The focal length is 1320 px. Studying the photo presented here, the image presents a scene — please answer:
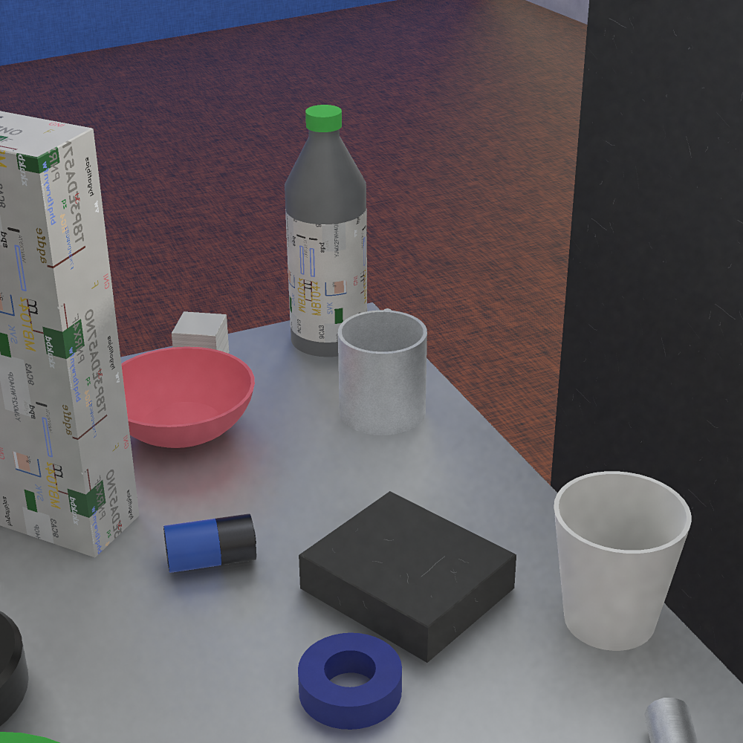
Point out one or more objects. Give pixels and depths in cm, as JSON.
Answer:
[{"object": "battery", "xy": [209, 542], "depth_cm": 90.5}, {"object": "mug", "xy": [382, 377], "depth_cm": 103.8}]

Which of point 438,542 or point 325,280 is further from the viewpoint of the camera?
point 325,280

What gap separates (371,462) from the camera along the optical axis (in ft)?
3.391

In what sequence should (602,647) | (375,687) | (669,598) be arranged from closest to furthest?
(375,687) → (602,647) → (669,598)

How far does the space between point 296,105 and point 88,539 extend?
2712 millimetres

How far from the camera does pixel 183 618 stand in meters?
0.879

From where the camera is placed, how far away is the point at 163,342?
242.0cm

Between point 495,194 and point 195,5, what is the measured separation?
4.944ft

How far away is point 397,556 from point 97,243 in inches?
11.27

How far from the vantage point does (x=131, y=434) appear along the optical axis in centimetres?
102.7

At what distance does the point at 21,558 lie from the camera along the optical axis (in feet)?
3.065

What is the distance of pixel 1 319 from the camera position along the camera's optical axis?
859mm

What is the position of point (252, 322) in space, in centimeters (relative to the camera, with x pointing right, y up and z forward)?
(-22.5, 9.3, 248.6)

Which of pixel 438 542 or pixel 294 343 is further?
pixel 294 343

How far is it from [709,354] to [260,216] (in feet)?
6.052

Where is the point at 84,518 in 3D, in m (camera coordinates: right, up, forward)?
(-0.200, -0.102, 0.918)

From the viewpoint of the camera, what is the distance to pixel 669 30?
1.119m

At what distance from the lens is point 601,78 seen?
122.8 cm
